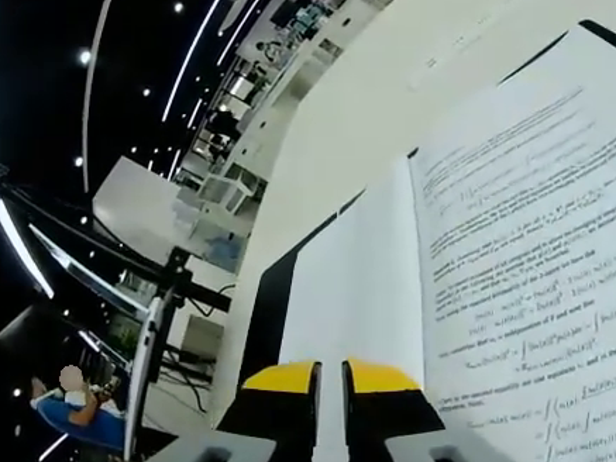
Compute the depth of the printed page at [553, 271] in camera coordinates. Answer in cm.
9.4 centimeters
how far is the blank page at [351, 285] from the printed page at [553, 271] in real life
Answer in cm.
15.7 centimeters
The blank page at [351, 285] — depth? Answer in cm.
23.3 centimeters
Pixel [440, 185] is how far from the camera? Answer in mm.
183 millimeters
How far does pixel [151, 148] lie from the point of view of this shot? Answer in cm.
499.4 centimeters
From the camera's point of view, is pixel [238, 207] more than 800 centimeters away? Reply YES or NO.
NO
